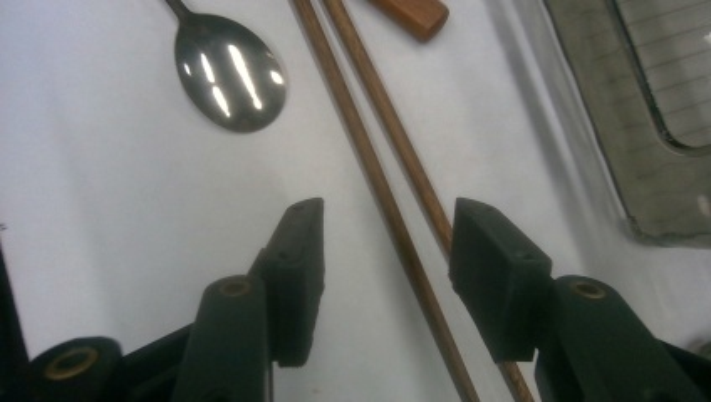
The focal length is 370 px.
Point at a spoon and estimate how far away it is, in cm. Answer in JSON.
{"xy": [233, 79], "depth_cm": 14.8}
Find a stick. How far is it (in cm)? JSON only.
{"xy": [371, 81], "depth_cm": 14.8}
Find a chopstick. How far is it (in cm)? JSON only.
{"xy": [339, 89], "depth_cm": 14.9}
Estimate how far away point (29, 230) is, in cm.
14.1
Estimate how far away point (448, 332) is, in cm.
14.1
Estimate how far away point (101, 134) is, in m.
0.146
